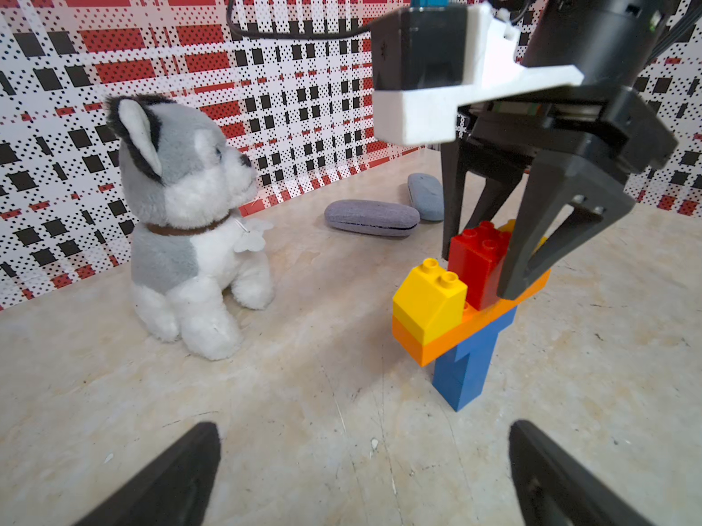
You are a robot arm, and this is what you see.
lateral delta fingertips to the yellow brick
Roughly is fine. 43 mm right, roughly.
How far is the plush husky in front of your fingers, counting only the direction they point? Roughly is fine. 204 mm ahead.
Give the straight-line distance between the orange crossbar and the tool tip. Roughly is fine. Around 115 mm, I'd say.
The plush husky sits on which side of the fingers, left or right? Going by the photo, left.
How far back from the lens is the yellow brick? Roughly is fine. 184 mm or so.
